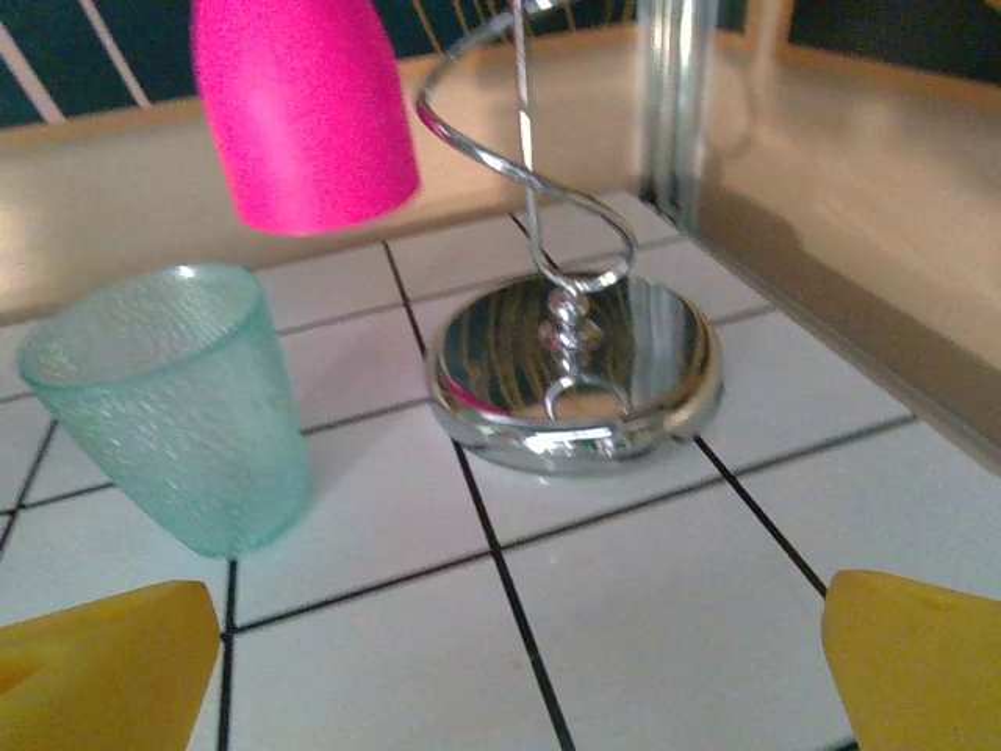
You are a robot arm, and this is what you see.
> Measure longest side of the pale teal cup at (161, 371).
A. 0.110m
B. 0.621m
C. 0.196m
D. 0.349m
A
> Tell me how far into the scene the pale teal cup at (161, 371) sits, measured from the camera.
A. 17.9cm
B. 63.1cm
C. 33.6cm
A
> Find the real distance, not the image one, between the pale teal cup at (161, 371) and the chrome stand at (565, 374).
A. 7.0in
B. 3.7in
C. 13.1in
A
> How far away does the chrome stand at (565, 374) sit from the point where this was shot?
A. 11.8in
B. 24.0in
A
